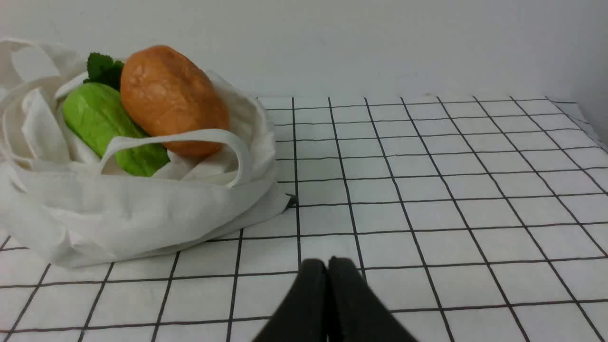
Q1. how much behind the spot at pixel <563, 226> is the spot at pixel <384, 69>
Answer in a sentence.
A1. My estimate is 18.6 centimetres.

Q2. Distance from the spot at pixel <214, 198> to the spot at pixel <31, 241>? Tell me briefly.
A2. Roughly 12.9 centimetres in a straight line.

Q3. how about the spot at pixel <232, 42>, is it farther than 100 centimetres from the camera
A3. Nope

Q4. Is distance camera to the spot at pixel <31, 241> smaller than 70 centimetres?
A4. Yep

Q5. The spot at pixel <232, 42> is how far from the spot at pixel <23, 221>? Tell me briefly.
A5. Somewhere around 32.2 centimetres.

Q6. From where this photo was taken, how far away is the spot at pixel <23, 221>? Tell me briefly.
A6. 28.7 centimetres, roughly.

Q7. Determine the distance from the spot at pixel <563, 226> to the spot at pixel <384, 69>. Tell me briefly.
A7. Somewhere around 28.6 centimetres.

